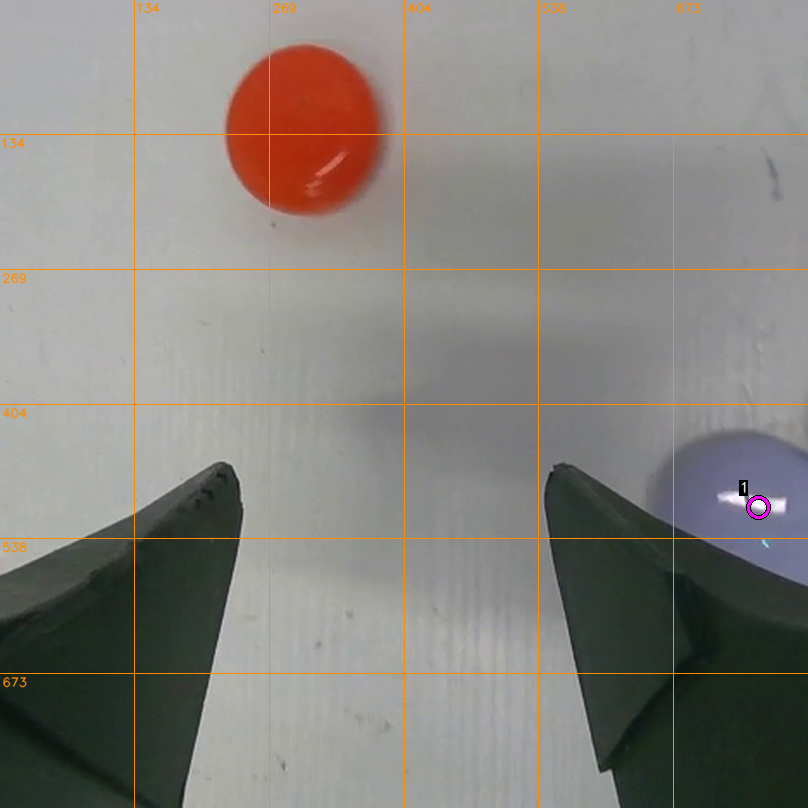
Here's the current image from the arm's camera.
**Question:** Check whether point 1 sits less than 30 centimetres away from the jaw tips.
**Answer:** Yes

